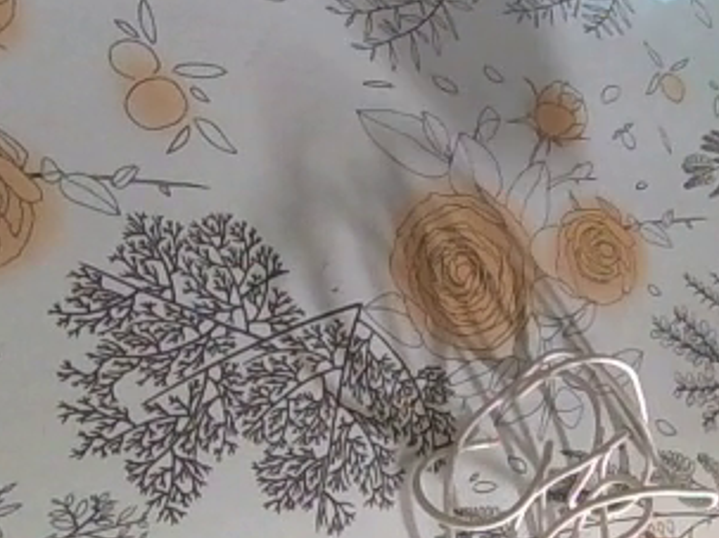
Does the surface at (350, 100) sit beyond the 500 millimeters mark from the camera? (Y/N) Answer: N
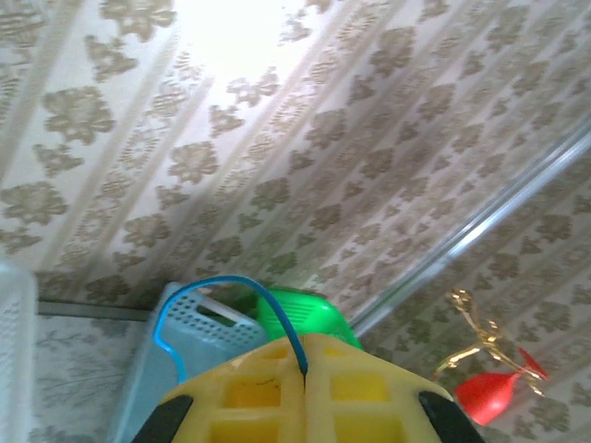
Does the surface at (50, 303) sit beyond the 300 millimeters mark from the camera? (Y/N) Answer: Y
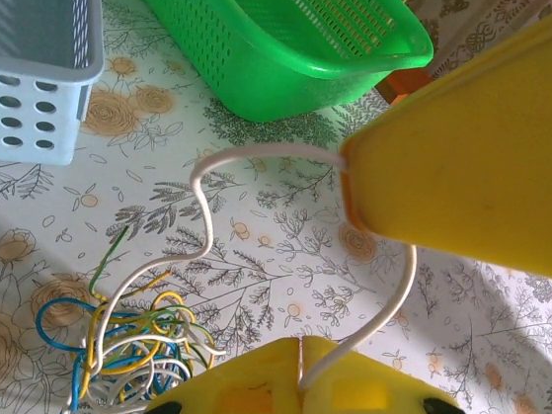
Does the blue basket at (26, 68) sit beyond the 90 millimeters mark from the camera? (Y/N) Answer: Y
